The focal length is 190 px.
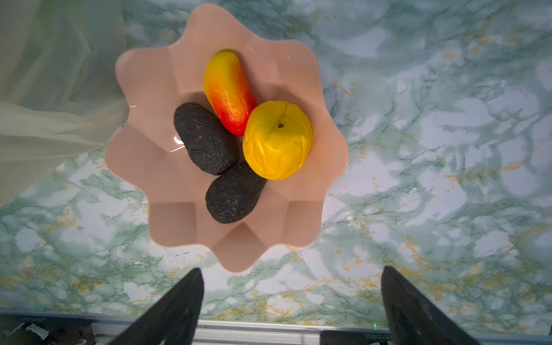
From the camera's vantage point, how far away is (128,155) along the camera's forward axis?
211 mm

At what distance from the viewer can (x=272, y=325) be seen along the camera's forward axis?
1.061 feet

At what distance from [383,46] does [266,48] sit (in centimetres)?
14.0

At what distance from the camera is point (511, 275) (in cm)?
28.3

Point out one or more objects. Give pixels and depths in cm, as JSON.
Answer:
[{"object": "pink bowl", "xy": [167, 227], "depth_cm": 22.7}, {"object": "yellow fruit", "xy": [276, 140], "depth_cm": 17.5}]

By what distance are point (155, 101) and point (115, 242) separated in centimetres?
23.7

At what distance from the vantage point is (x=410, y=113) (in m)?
0.242

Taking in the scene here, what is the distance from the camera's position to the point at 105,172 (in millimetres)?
280

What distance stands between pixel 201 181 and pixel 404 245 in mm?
299

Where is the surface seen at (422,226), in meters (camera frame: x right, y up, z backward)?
(0.185, -0.078, -0.274)

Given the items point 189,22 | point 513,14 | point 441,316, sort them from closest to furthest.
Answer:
point 441,316 < point 189,22 < point 513,14

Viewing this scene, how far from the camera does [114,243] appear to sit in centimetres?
30.5

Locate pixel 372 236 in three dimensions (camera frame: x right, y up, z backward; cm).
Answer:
(11.7, -9.3, -28.0)

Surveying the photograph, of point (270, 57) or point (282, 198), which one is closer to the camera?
point (270, 57)

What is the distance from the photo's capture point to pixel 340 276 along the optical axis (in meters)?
0.297

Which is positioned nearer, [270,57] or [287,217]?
[270,57]

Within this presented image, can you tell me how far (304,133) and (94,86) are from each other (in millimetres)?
223

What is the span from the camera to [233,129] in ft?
0.709
